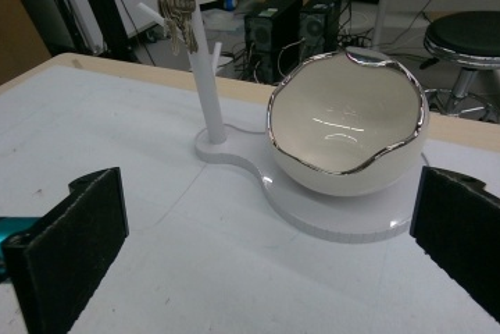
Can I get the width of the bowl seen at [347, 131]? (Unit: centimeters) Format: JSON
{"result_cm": 12.6}

